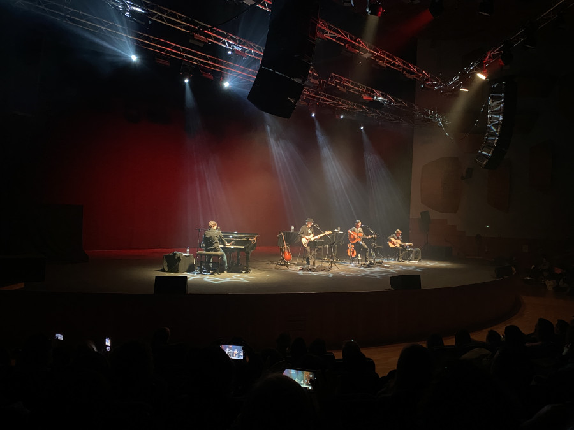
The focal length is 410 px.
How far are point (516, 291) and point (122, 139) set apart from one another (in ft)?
37.0

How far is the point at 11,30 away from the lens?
915 cm

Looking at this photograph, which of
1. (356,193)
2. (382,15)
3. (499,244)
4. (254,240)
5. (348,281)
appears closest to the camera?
(348,281)

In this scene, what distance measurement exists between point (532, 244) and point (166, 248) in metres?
11.9

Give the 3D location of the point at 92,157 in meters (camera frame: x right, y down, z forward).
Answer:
(-5.38, -1.58, 11.30)

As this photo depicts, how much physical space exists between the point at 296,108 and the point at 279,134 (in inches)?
45.9

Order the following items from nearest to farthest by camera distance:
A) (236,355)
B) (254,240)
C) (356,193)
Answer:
(236,355) < (254,240) < (356,193)

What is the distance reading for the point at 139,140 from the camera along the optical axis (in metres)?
12.1

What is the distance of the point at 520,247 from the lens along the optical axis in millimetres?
13797

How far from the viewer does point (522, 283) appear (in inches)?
492

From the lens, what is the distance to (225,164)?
1394cm

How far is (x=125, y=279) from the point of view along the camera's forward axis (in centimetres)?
755

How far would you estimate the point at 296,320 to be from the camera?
594cm

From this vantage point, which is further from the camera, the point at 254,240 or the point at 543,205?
the point at 543,205

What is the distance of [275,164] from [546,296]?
9.39 metres

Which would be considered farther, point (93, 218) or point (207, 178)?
point (207, 178)

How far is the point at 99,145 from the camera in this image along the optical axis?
11.4 metres

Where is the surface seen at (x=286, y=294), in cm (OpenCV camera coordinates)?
(-1, 115, 589)

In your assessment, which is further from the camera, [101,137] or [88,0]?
[101,137]

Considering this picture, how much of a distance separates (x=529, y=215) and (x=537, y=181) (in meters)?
1.15

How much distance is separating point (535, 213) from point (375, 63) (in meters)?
7.40

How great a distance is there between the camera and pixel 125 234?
1191 cm

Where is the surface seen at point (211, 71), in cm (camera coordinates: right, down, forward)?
(-224, -425, 1212)
